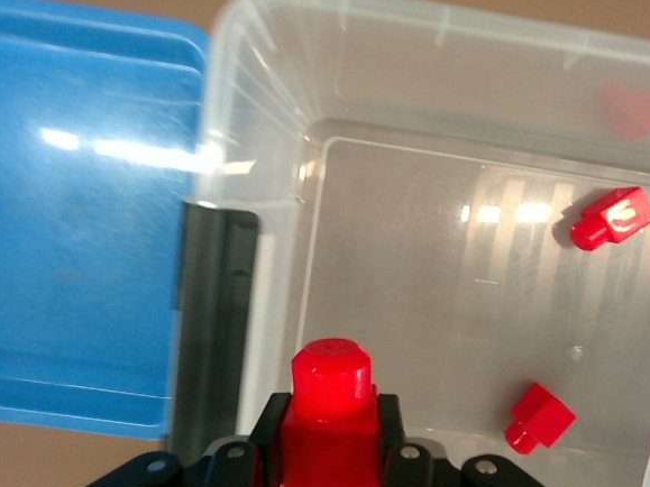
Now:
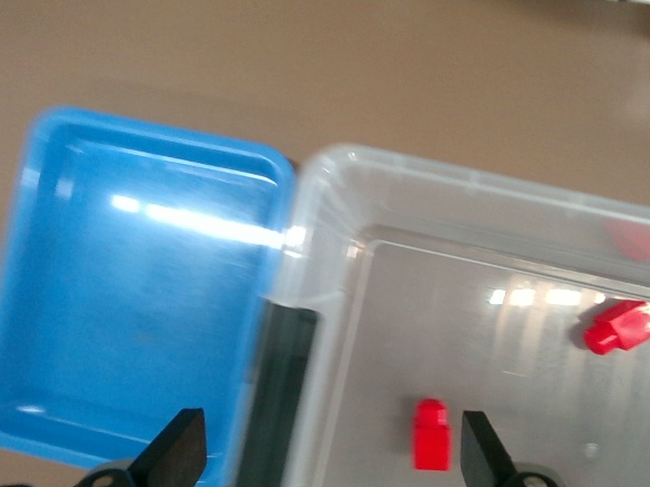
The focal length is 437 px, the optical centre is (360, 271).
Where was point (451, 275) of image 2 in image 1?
[421, 173]
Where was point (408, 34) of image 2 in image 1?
out of view
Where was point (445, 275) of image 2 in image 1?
[413, 173]
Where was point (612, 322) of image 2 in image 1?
[602, 213]
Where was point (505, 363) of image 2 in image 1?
[485, 268]
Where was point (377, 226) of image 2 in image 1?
[332, 120]
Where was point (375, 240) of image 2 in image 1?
[330, 138]
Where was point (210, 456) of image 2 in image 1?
[166, 396]
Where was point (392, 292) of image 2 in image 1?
[353, 197]
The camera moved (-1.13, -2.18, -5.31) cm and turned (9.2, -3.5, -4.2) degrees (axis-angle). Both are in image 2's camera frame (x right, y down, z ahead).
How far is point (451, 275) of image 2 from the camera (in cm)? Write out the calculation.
Same point in image 1: (421, 173)
Lens distortion: small
Corrected for the turn = (421, 173) rotated by (-9.2, 3.5, 4.2) degrees = (451, 250)
Shift in y = 250 - 275 = -25 px
Pixels from centre = 250 - 271 = -21 px
Depth = (focal length * move down - pixels from centre * move ahead) / shift = (437 * (-2.18) - (-21) * (-5.31)) / (-25) = (-952.66 - 111.51) / (-25) = -1064.17 / (-25) = 42.6 cm
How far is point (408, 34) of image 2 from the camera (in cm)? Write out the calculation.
Same point in image 1: out of view, so can't triangulate
Depth by eye: about 42.7 cm
